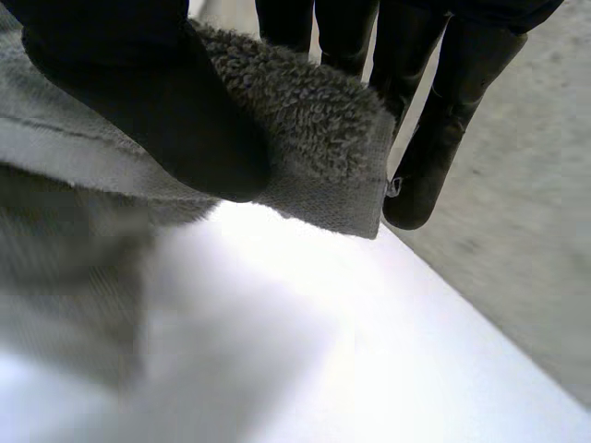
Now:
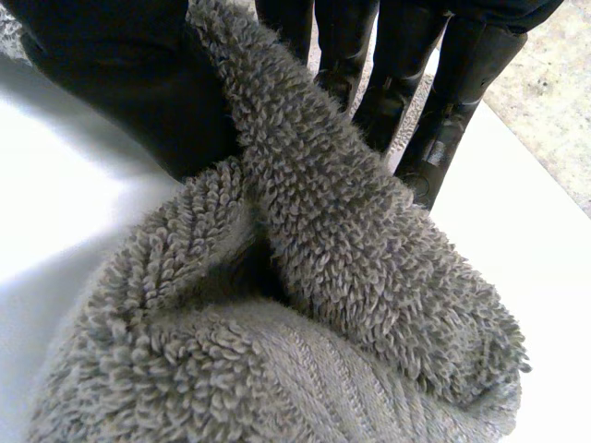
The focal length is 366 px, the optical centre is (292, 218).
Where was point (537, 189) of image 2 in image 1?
[496, 356]
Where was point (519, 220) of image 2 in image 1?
[488, 405]
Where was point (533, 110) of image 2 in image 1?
[470, 268]
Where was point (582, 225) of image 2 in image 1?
[549, 390]
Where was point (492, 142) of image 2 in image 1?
[441, 310]
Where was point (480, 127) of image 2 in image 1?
[426, 295]
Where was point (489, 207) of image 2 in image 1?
[455, 398]
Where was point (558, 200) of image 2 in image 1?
[518, 364]
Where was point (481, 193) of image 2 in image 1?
[443, 381]
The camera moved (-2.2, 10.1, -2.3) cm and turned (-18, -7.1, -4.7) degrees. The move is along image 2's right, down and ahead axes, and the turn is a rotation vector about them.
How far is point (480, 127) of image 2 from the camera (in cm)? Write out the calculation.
In image 1: (426, 295)
Lens distortion: small
With the camera's turn undone = (426, 295) rotated by (18, 7.1, 4.7) degrees = (474, 193)
Parallax in y = 193 − 127 = 66 px
Pixels from centre = 193 − 218 = -25 px
Depth = (focal length × move down − pixels from centre × move ahead) / parallax = (366 × 10.1 − (-25) × (-2.3)) / 66 = (3696.6 − 57.5) / 66 = 3639.1 / 66 = 55.1 cm
